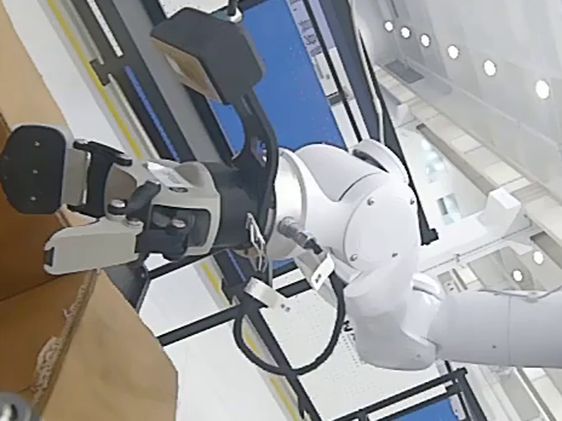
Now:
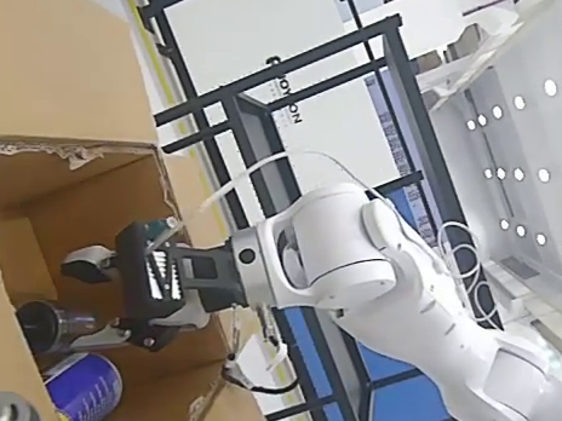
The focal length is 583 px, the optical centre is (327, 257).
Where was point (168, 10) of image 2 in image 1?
out of view
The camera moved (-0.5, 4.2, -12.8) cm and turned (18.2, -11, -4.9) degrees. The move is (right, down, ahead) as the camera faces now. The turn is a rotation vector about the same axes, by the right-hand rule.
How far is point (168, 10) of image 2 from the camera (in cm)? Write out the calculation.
In image 1: out of view, so can't triangulate
Depth ≈ 320.1 cm
